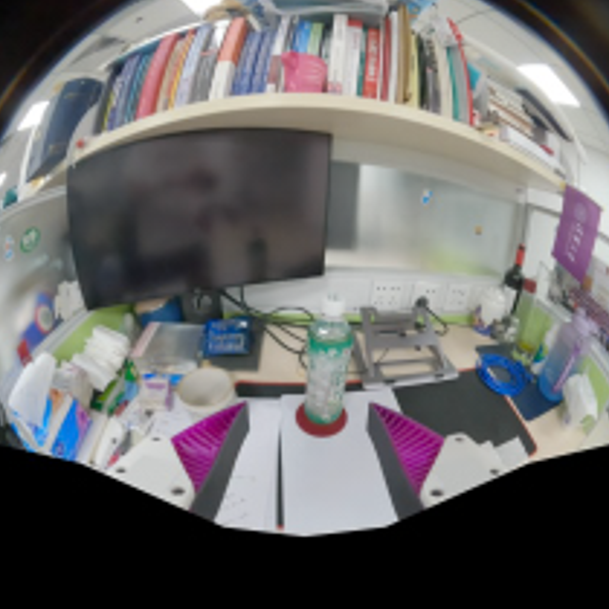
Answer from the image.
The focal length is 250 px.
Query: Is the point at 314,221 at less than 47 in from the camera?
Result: Yes
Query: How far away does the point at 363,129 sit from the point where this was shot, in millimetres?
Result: 355 mm
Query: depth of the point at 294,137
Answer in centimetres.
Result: 40.5 cm
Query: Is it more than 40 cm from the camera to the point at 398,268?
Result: Yes
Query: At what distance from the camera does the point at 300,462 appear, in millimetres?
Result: 323 mm
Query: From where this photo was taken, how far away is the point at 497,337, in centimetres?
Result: 57.5 cm
